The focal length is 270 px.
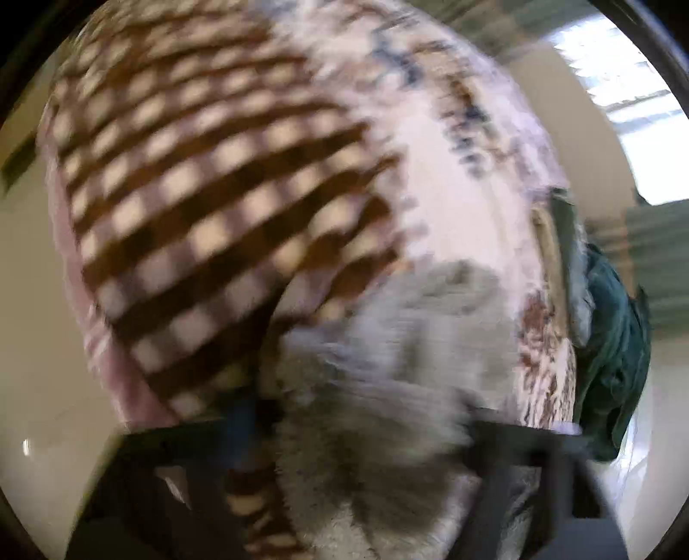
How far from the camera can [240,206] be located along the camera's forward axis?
11.0 centimetres

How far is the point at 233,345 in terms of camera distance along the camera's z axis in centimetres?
10.3

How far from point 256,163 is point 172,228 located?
0.053 m

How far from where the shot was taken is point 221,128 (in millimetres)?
104

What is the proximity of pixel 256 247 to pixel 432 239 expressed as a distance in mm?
127

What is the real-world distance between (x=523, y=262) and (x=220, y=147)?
1.207ft

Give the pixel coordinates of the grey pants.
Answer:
[388, 345]

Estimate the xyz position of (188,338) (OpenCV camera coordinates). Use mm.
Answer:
(-68, 21, 93)

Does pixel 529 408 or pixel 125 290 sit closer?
pixel 125 290

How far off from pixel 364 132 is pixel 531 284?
322 mm

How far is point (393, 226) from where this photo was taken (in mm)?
160

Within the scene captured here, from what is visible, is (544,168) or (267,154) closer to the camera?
(267,154)

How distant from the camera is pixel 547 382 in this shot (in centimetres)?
35.8

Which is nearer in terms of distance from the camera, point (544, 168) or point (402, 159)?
point (402, 159)

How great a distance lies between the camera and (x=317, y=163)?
0.440 feet

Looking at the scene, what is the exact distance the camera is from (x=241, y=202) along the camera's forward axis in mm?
110

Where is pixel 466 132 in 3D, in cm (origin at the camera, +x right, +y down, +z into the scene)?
(15.3, -20.5, 26.5)

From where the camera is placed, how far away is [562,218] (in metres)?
0.319
